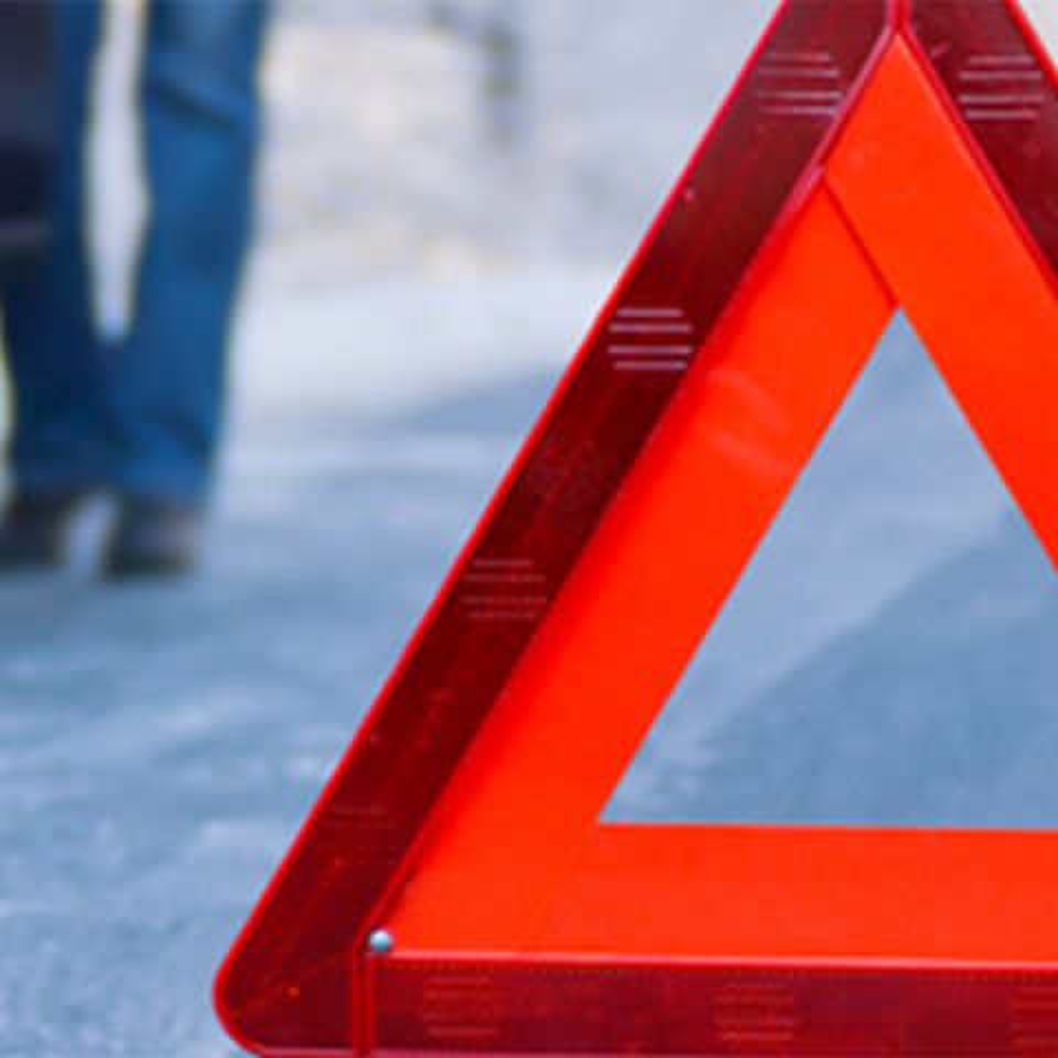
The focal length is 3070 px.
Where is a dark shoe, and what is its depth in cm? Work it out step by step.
Location: (153, 541)
Edges: (104, 560), (201, 519)
Size in pixels = √((201 - 104)² + (560 - 519)²) = 105 px
Real size ≈ 12.0 cm
Depth = focal length × real size / size in pixels = 3070 × 12.0 / 105 = 350.9 cm
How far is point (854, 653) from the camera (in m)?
3.02
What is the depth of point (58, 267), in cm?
363.9
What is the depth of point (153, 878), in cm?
238.6
